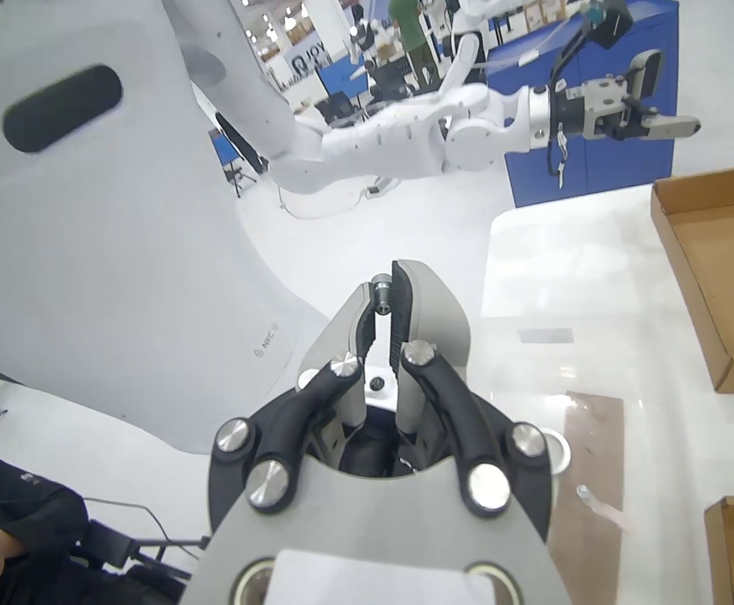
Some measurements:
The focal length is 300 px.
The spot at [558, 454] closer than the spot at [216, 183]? No
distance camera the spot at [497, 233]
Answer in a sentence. I'd estimate 60 centimeters.
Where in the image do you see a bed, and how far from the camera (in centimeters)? This image doesn't seem to have a bed in it.
